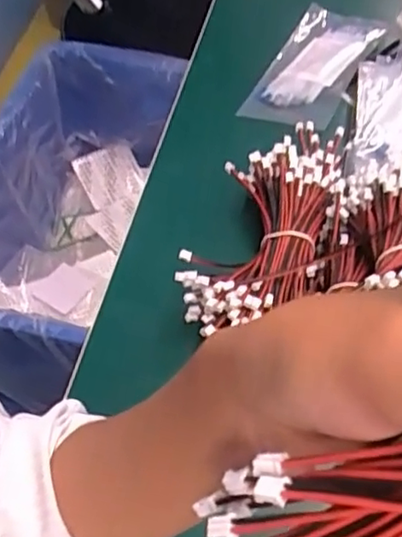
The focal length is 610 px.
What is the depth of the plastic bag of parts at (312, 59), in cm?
53.4
